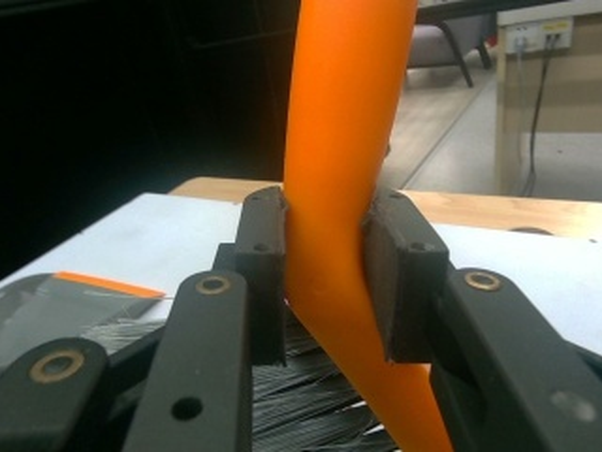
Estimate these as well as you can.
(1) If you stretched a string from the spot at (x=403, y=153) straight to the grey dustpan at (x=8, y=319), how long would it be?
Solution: About 2.16 meters.
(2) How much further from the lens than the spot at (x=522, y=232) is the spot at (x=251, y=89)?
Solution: About 1.01 meters.
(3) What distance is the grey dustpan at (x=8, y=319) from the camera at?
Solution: About 0.41 meters.
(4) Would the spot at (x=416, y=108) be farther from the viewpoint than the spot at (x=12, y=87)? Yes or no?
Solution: Yes.
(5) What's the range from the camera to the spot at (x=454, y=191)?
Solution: About 1.84 meters.
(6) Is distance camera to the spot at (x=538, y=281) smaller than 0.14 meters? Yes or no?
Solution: No.
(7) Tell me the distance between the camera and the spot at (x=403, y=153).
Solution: About 2.32 meters.
